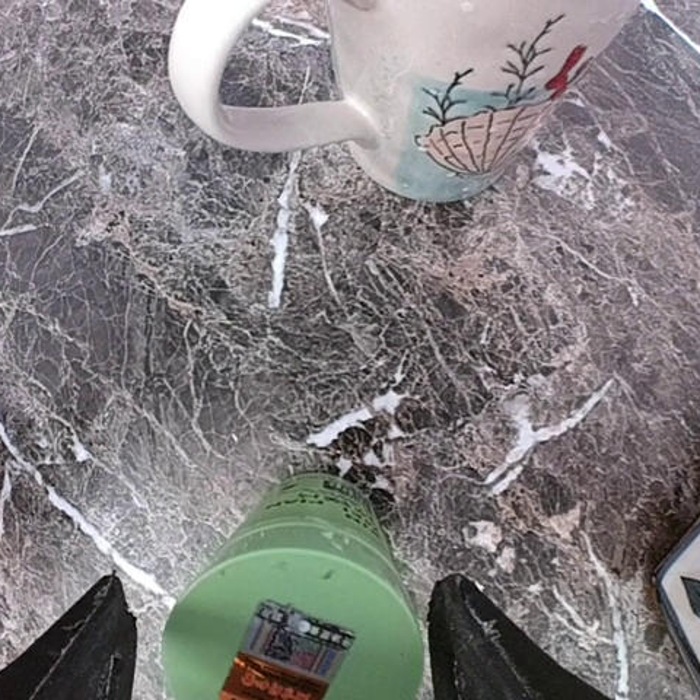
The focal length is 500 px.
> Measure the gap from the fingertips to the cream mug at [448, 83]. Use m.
About 0.13 m from the cream mug at [448, 83].
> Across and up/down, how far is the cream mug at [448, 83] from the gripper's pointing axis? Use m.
Move 0.04 m to the right and 0.10 m up.
